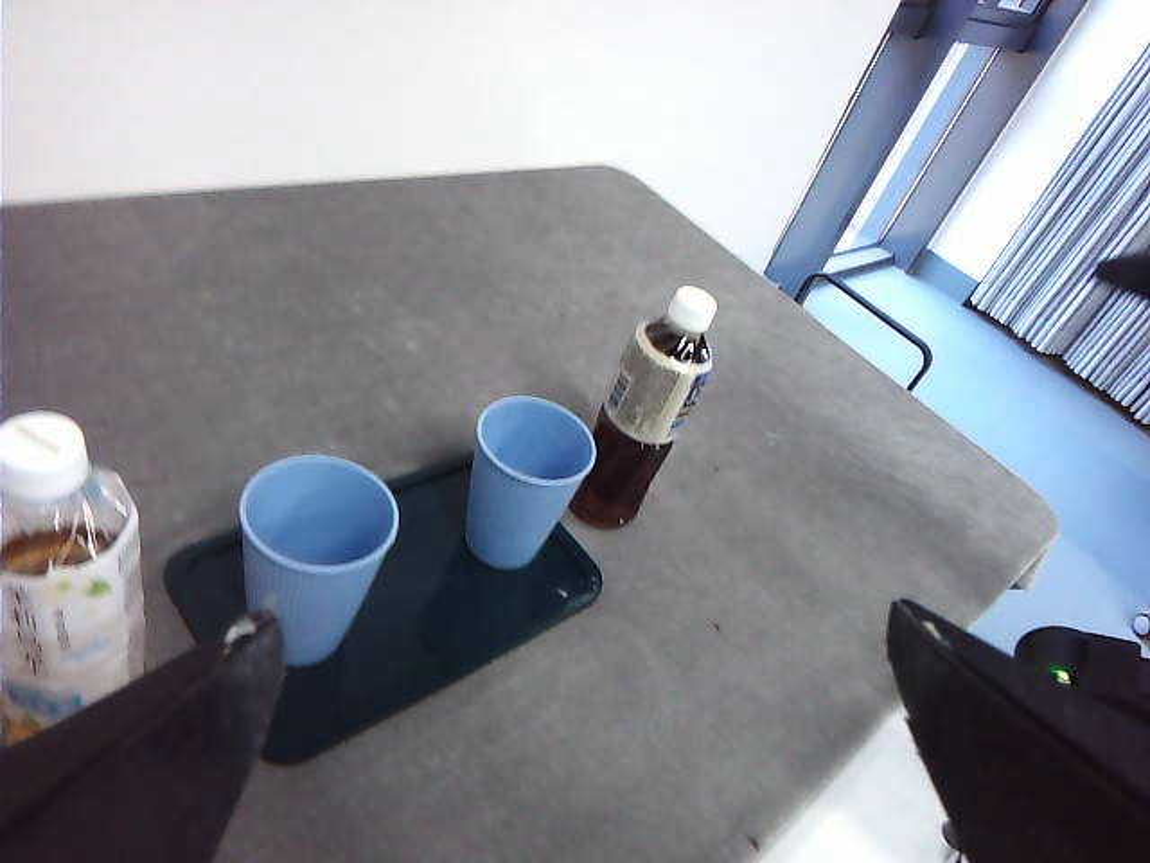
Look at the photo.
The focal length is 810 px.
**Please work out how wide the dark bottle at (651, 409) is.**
0.057 m

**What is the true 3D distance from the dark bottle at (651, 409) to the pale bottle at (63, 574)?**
0.365 m

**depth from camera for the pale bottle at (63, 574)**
0.316 m

